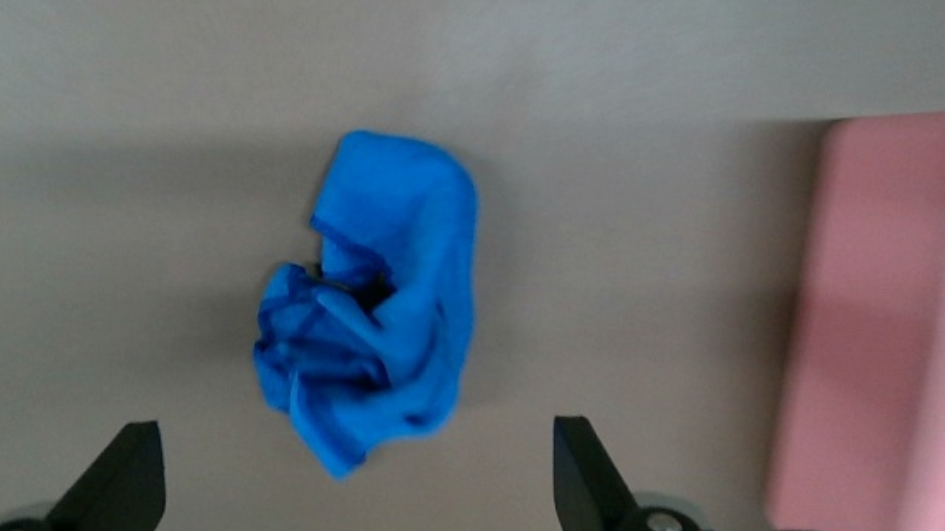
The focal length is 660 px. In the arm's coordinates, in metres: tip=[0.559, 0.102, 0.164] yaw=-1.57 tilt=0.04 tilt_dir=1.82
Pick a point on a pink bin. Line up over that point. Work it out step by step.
Pink bin: at (860, 448)
Where the gripper would land: (386, 288)
Error right in the picture: about 0.201 m
Error up in the picture: about -0.066 m
Picture right, in the arm's axes = (cos(yaw), sin(yaw)) = (cos(-1.57), sin(-1.57)) = (0.001, -1.000)
Picture up, in the arm's axes = (-sin(yaw), cos(yaw)) = (1.000, 0.001)
Move = error right * picture right + error up * picture up = 0.201 * (0.001, -1.000) + (-0.066) * (1.000, 0.001) = (-0.066, -0.201) m
Goal = tip + move = (0.559, 0.102) + (-0.066, -0.201) = (0.493, -0.099) m
Distance to move = sqrt((-0.066)^2 + (-0.201)^2) = 0.212 m
Lined up before the move (within 0.02 m)? 0.212 >= 0.02, so no
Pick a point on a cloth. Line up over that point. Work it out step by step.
Cloth: at (361, 345)
Where the gripper would land: (386, 288)
Error right in the picture: about -0.011 m
Error up in the picture: about -0.025 m
Picture right, in the arm's axes = (cos(yaw), sin(yaw)) = (cos(-1.57), sin(-1.57)) = (0.001, -1.000)
Picture up, in the arm's axes = (-sin(yaw), cos(yaw)) = (1.000, 0.001)
Move = error right * picture right + error up * picture up = -0.011 * (0.001, -1.000) + (-0.025) * (1.000, 0.001) = (-0.025, 0.011) m
Goal = tip + move = (0.559, 0.102) + (-0.025, 0.011) = (0.534, 0.113) m
Distance to move = sqrt((-0.025)^2 + 0.011^2) = 0.027 m
Lined up before the move (within 0.02 m)? 0.027 >= 0.02, so no
